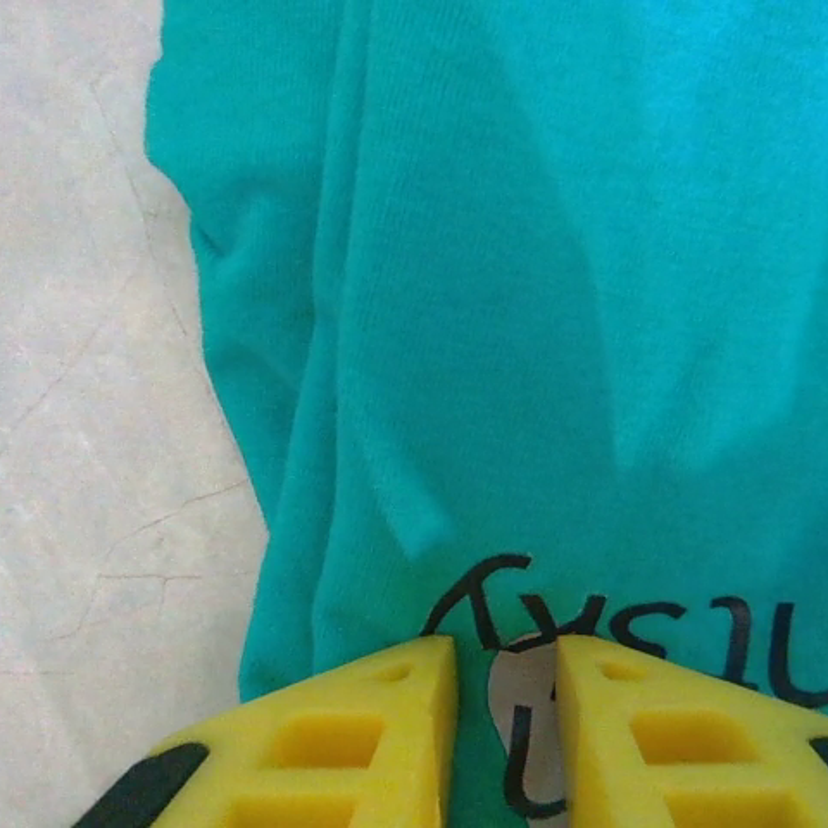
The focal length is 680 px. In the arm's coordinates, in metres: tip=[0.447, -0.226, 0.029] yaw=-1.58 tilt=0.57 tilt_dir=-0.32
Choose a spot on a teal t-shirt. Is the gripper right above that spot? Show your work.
Teal t-shirt: at (647, 344)
Where the gripper would land: (504, 672)
Error right in the picture ≈ 0.016 m
Error up in the picture ≈ 0.043 m
Picture right, in the arm's axes = (cos(yaw), sin(yaw)) = (cos(-1.58), sin(-1.58)) = (-0.009, -1.000)
Picture up, in the arm's axes = (-sin(yaw), cos(yaw)) = (1.000, -0.009)
Move = error right × picture right + error up × picture up = 0.016 × (-0.009, -1.000) + 0.043 × (1.000, -0.009) = (0.043, -0.016) m
Target = tip + move = (0.447, -0.226) + (0.043, -0.016) = (0.490, -0.242) m
Distance to move = √(0.043² + (-0.016)²) = 0.046 m
Lined up (within 0.02 m)? 0.046 ≥ 0.02, so no
